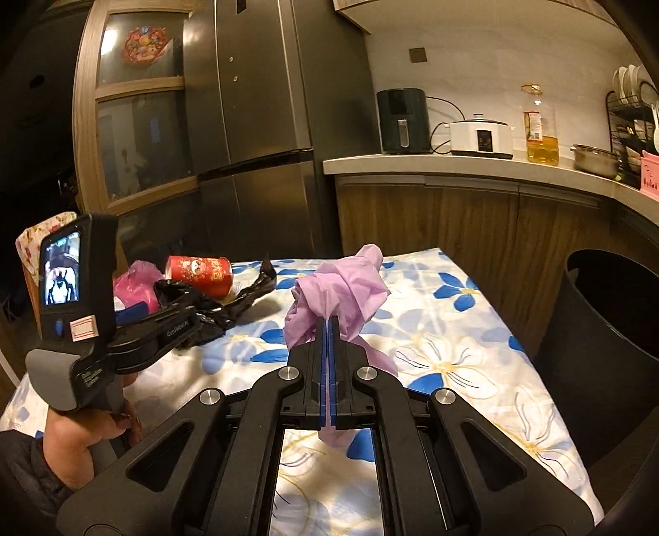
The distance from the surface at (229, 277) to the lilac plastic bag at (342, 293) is 0.22m.
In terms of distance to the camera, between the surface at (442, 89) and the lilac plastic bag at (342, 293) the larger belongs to the surface at (442, 89).
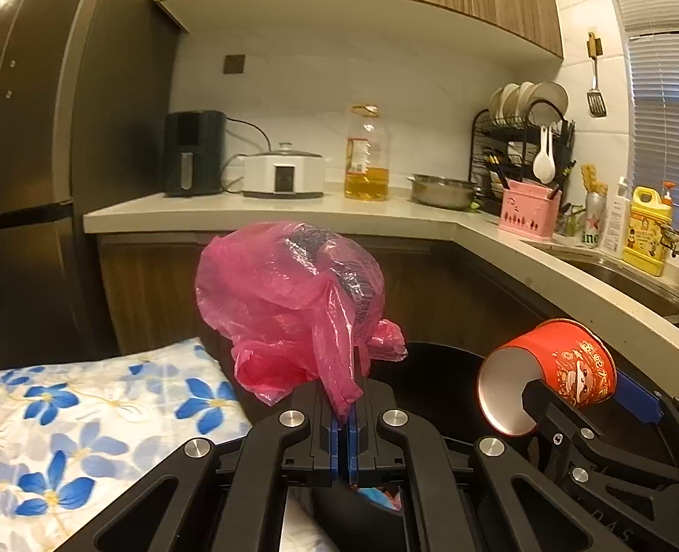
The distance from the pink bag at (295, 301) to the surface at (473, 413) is 0.31m.
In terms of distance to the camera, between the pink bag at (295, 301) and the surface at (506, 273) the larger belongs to the surface at (506, 273).
